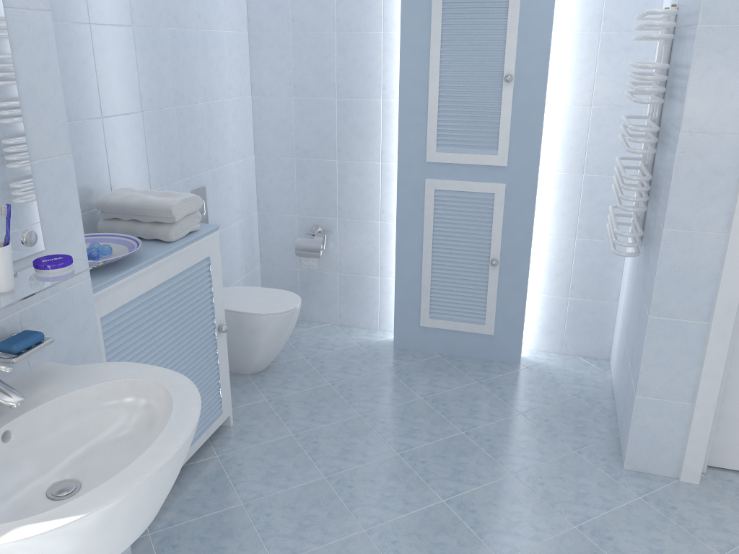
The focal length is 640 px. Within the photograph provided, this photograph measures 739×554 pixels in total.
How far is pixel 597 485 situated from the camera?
2478 millimetres

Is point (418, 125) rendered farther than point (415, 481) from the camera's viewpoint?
Yes

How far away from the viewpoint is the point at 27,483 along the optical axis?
1.34m

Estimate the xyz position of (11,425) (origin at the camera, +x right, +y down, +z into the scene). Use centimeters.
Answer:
(-76, 32, 136)

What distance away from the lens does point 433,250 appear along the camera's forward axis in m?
3.35

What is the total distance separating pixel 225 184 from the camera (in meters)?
3.40

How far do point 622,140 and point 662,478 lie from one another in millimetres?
1364

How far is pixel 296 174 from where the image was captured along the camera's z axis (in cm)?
366

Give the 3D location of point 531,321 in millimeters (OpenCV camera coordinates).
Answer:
(896, 245, 3538)

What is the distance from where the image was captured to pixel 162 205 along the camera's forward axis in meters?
2.26

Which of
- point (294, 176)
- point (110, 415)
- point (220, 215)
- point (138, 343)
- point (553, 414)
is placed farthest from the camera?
point (294, 176)

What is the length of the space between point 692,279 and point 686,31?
858 mm

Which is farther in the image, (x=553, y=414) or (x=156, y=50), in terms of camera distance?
(x=553, y=414)

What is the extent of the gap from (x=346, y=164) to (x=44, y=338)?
7.49 feet

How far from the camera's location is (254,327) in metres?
3.12

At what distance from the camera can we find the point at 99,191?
2470 mm

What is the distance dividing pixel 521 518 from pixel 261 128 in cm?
245

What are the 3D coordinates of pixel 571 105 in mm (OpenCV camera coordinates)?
(989, -837, 3127)

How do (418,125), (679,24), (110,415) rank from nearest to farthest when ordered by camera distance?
1. (110,415)
2. (679,24)
3. (418,125)

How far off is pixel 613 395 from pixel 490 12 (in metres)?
1.91

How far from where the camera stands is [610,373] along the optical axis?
3.34 meters

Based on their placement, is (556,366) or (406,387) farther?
(556,366)

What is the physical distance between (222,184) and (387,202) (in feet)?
2.95
